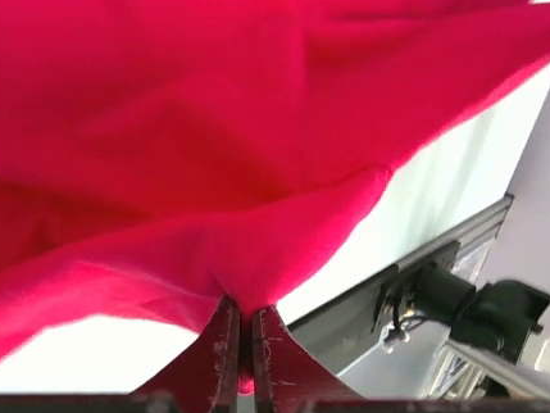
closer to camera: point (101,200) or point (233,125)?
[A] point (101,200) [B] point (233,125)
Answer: A
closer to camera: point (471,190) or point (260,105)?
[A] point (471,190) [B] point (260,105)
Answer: B
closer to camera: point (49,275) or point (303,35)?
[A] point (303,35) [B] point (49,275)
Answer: B
